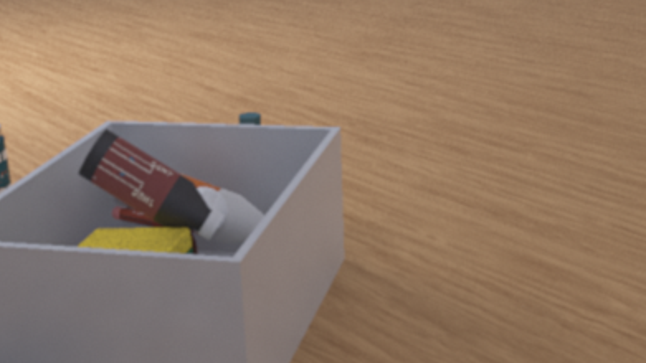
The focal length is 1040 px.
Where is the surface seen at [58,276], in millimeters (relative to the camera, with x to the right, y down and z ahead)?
(-237, 85, 919)

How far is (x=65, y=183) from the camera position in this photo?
118.1cm

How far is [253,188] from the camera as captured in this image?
128.2 centimetres

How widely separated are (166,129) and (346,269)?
0.28m

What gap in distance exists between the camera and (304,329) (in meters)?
1.11

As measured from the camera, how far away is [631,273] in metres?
1.23

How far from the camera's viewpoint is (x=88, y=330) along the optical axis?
932 mm

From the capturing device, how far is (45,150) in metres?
1.77

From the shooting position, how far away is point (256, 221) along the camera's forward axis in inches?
47.17

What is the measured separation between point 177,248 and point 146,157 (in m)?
0.10

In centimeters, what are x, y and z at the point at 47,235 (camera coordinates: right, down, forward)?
(-30.7, 5.9, 114.3)

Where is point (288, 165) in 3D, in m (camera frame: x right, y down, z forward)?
(-0.042, -0.019, 1.261)

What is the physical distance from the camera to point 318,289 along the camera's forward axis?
3.809ft

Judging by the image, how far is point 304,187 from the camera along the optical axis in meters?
1.08
